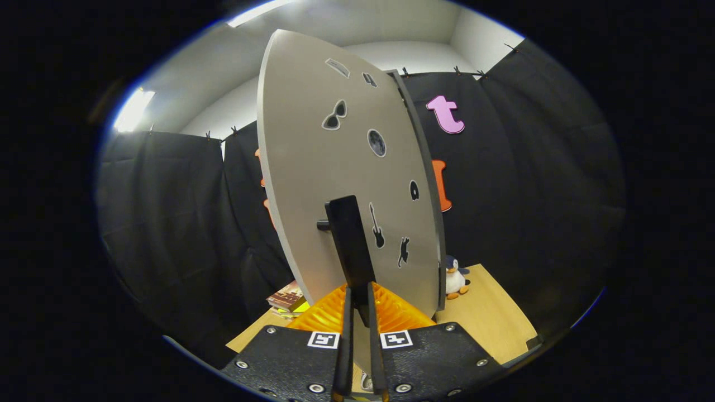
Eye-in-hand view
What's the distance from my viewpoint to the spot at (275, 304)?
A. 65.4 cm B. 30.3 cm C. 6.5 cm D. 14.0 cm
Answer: B.
